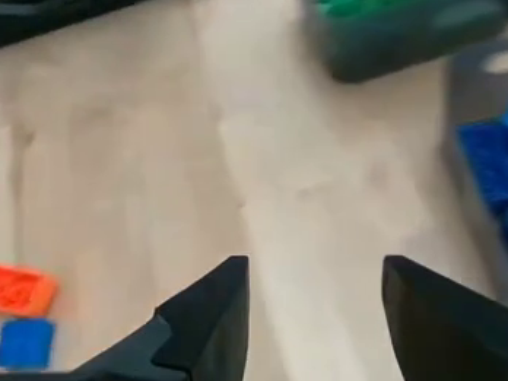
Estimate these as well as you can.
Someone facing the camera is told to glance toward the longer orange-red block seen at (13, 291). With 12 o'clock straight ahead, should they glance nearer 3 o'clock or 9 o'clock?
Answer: 3 o'clock.
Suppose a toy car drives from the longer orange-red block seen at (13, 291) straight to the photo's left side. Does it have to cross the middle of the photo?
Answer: No.
